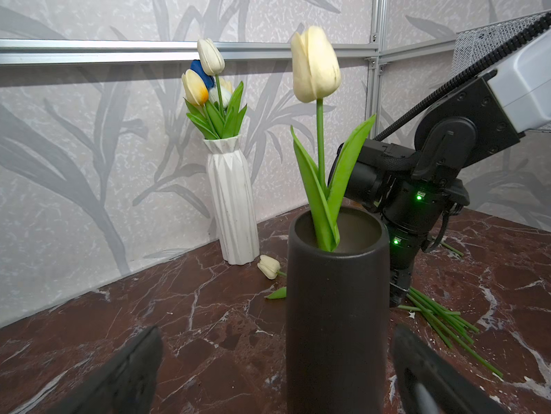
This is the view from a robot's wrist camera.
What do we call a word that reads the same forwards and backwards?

It is called a palindrome.

Estimate the real-world distance between the point at [19, 353] and the point at [357, 106]. I need it in mm.

My estimate is 948 mm.

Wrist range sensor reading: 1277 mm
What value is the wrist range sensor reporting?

The wrist range sensor is reporting 1277 mm.

The point at [357, 106] is how far from the camera in mm?

Looks like 776 mm.

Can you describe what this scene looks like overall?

Two vases holding artificial-looking tulips stand on a reddish-brown marbled surface, one dark and one white. A black and white robot arm reaches in from the right, with loose green stems lying near it. The walls behind have a pale leaf pattern and metal rails.

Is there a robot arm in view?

Yes, there is a robot arm on the right.

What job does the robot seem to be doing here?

Arranging tulips in vases

